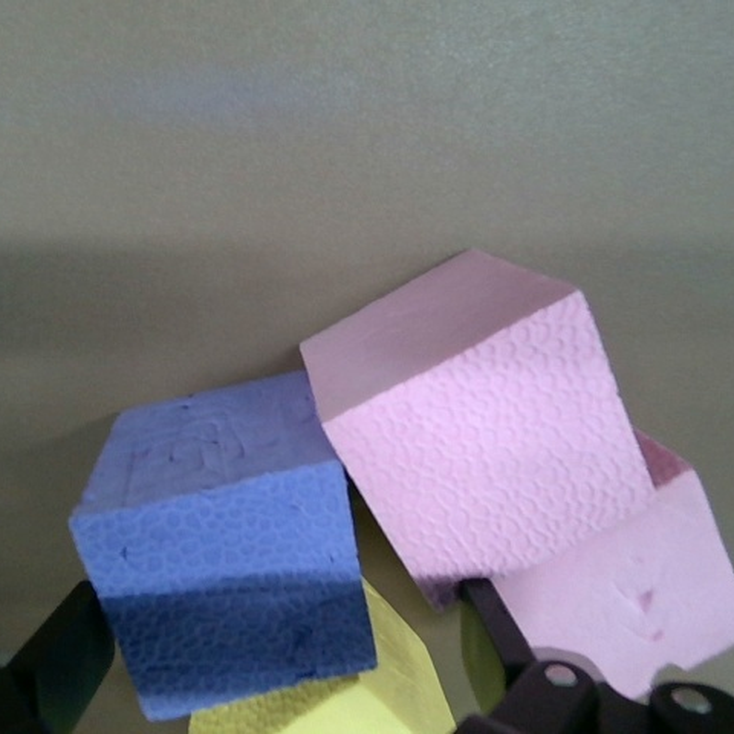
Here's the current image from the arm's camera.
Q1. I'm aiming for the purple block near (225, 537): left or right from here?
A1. left

